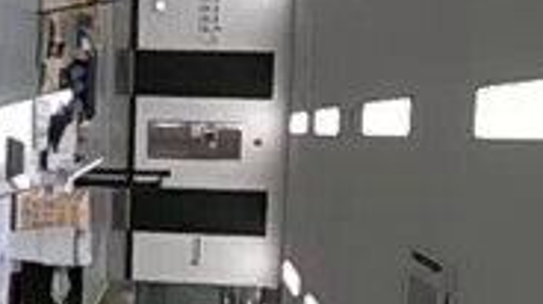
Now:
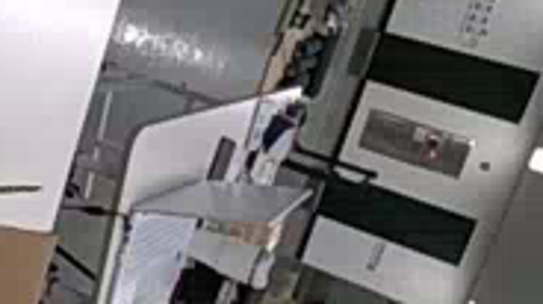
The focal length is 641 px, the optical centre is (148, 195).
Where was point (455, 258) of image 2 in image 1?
[261, 230]
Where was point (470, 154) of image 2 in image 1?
[243, 136]
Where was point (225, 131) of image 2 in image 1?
[10, 131]
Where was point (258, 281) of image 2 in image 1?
[84, 261]
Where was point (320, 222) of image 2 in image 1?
[136, 237]
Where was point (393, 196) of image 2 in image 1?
[191, 192]
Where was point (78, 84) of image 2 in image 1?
out of view
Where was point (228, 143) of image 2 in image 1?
[16, 143]
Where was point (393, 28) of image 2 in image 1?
[144, 44]
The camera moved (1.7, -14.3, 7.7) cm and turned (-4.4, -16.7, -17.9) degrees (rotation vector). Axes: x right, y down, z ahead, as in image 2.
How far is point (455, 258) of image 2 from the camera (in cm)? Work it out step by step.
Same point in image 1: (261, 230)
Lens distortion: small
Corrected for the turn = (261, 230) rotated by (4.4, 16.7, 17.9) degrees = (456, 249)
Parallax in y = 249 - 258 = -9 px, too small to triangulate
Depth ≈ 928.7 cm
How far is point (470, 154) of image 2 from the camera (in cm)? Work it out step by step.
Same point in image 1: (243, 136)
Lens distortion: small
Corrected for the turn = (243, 136) rotated by (4.4, 16.7, 17.9) degrees = (471, 145)
Parallax in y = 145 - 154 = -9 px, too small to triangulate
Depth ≈ 907.1 cm
